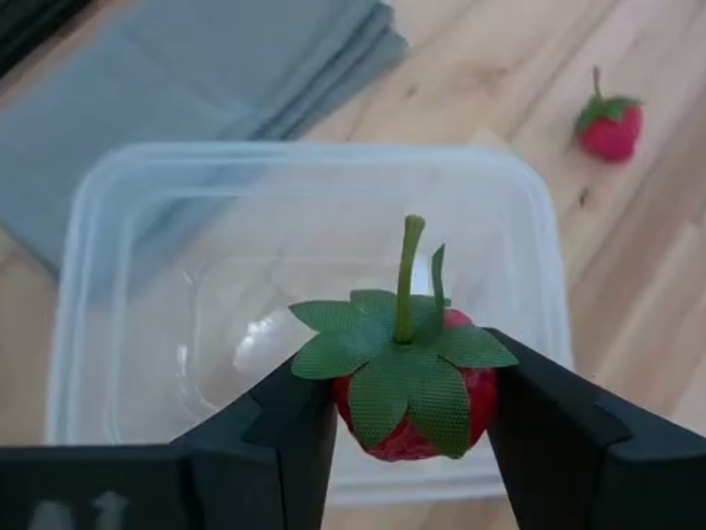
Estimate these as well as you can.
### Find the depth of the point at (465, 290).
0.256 metres

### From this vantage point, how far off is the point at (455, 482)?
0.153 metres

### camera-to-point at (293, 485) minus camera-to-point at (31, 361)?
-0.171 metres

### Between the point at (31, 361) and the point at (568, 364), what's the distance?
0.244 metres

